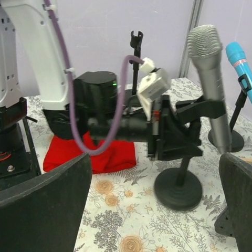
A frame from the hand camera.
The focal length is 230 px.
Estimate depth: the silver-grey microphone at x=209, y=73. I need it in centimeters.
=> ~31.3 centimetres
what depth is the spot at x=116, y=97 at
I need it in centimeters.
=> ~38.5 centimetres
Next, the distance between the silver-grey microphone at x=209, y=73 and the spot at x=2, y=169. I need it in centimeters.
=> ~47.2 centimetres
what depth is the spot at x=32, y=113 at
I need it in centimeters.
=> ~73.4 centimetres
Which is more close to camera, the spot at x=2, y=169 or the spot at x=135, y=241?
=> The spot at x=135, y=241
